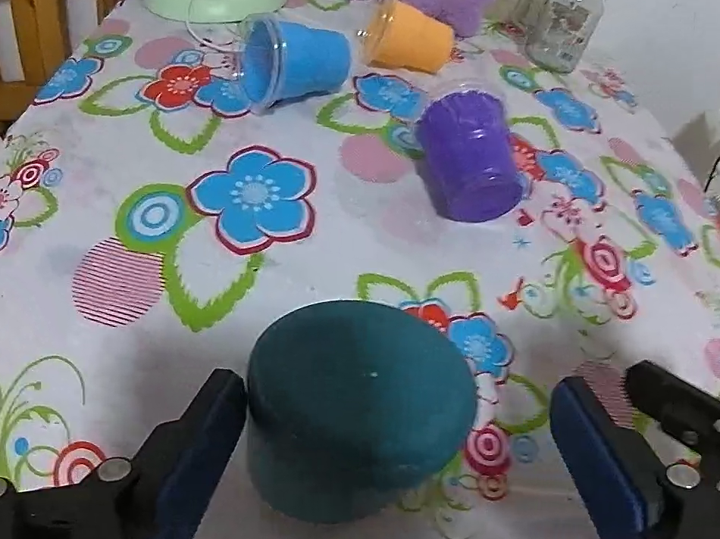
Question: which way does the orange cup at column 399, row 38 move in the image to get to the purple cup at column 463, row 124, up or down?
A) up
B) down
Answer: B

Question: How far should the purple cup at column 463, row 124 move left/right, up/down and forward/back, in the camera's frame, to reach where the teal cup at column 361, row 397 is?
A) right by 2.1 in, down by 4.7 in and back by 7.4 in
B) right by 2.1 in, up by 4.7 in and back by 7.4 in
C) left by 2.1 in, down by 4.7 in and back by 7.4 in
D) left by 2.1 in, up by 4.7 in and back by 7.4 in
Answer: C

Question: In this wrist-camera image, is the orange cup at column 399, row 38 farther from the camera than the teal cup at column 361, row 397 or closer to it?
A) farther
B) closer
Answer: A

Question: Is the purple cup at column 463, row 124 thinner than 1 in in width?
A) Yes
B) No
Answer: B

